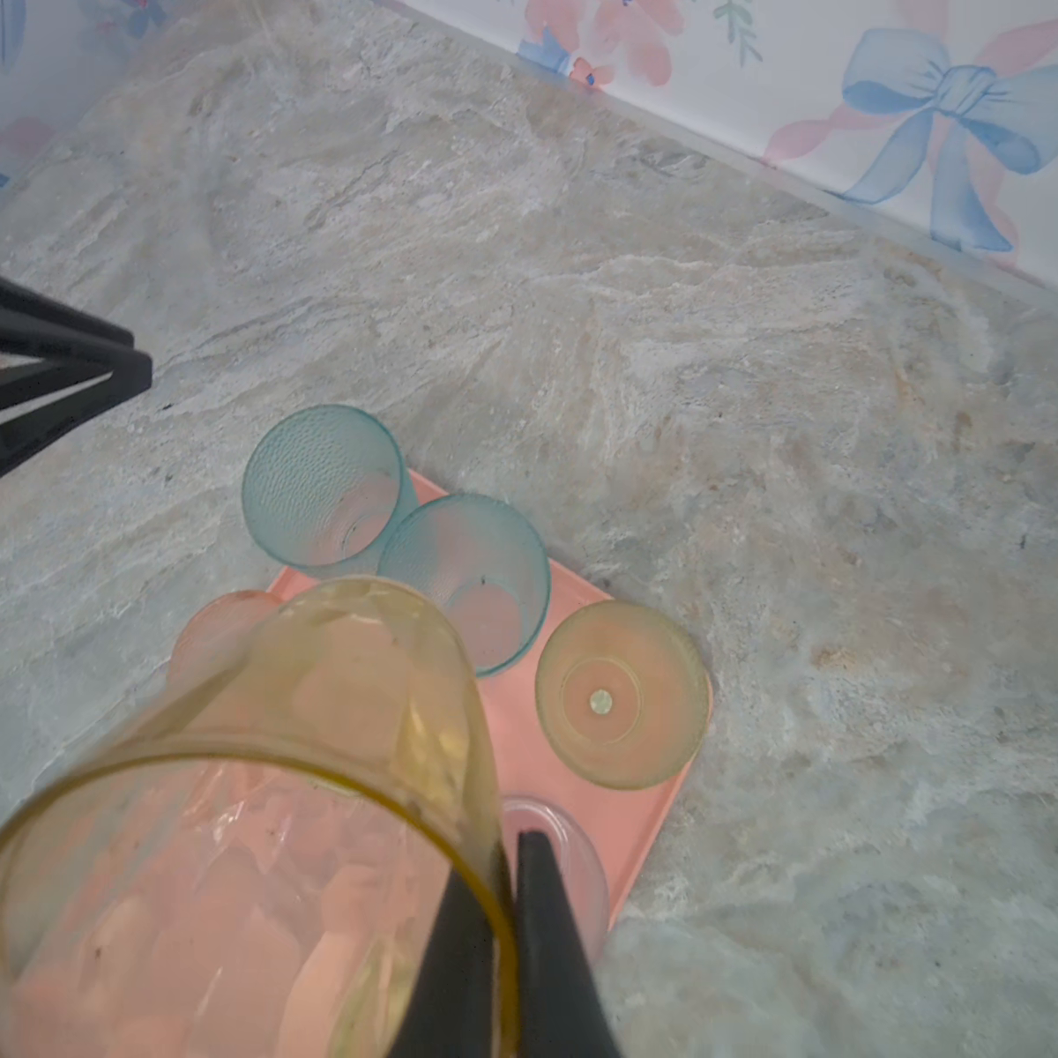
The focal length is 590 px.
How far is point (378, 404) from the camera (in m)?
0.43
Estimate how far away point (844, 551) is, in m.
0.38
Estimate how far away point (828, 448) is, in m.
0.40
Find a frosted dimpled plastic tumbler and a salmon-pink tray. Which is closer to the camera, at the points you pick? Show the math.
Frosted dimpled plastic tumbler: at (326, 482), depth ≈ 28.6 cm
Salmon-pink tray: at (620, 817), depth ≈ 33.9 cm
Compare the depths: 28.6 < 33.9
Closer: frosted dimpled plastic tumbler
